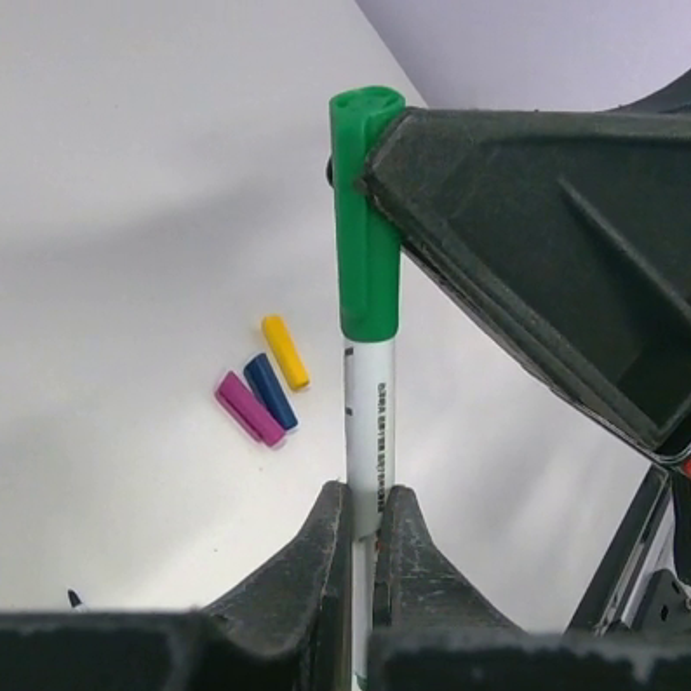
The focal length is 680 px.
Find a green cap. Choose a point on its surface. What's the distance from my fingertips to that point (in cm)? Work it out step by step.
Where the fingertips would meet: at (409, 508), depth ≈ 14.9 cm
Green cap: at (368, 244), depth ≈ 11.3 cm
Forward = object depth − fingertip depth = 11.3 − 14.9 = -3.6 cm
Right of the fingertips ≈ -0.7 cm
Down from the fingertips ≈ -4.8 cm
Total distance = √(forward² + right² + down²) = √((-3.6)² + (-0.7)² + (-4.8)²) = 6.0 cm
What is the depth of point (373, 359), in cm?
12.8
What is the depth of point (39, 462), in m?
0.262
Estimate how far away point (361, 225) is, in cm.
11.2
